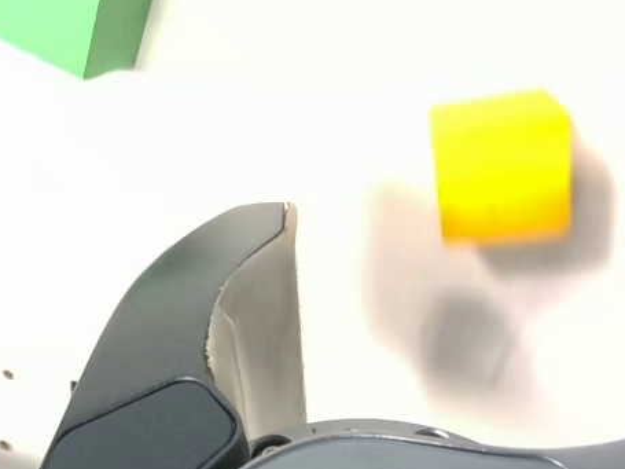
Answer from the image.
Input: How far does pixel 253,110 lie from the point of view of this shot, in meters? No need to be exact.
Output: 0.21 meters
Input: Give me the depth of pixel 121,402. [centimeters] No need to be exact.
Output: 7 centimeters
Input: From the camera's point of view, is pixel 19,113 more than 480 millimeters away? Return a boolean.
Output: false
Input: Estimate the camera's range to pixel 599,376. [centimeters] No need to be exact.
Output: 24 centimeters
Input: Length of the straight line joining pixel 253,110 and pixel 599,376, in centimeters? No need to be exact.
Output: 19 centimeters
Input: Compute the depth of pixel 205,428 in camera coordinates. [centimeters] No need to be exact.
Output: 7 centimeters
